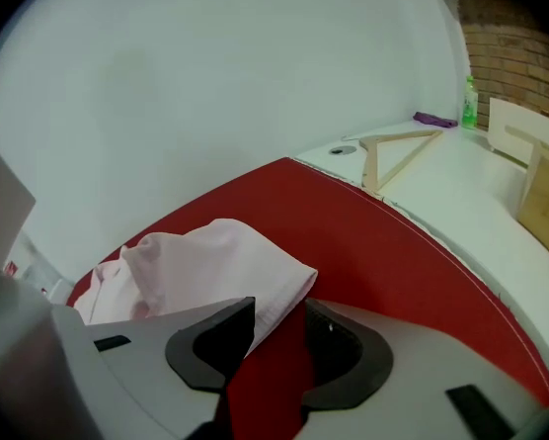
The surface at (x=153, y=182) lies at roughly 35.3 cm from the camera.
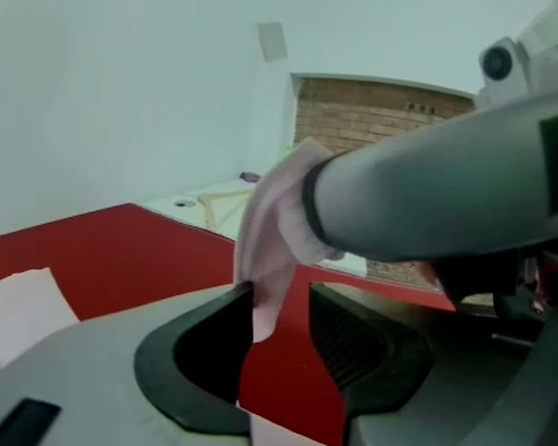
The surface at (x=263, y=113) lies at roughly 104.9 cm from the camera.
